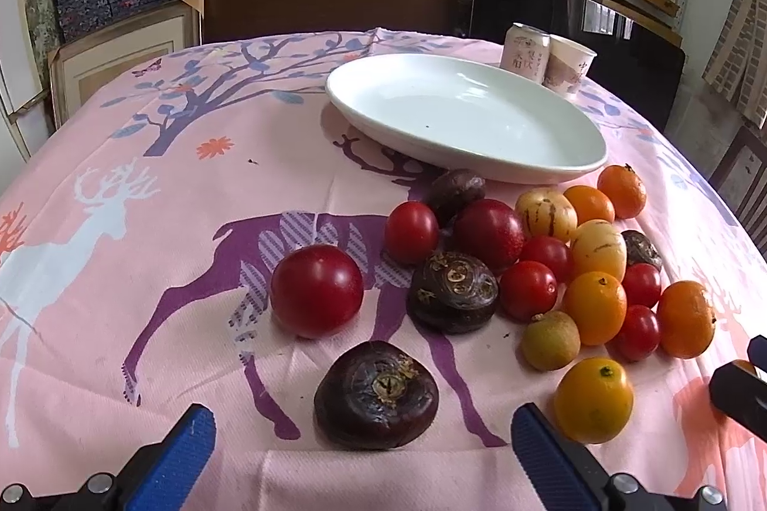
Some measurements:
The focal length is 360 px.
Want the paper cup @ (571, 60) closer to the image centre? Push it from which side, left or right? -> right
Cutting a strip off one side of this photo to lose the paper cup but keep the dark brown fruit @ (375, 398), which side should I cut, left or right? -> right
Gust hitting the pink cloth @ (121, 311) on its centre-facing side: would it move right or left in the photo? -> left
With view-space z negative in front of the camera, would the dark chestnut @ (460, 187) or the paper cup have a z of smaller magnitude? Answer the dark chestnut or the paper cup. -> the dark chestnut
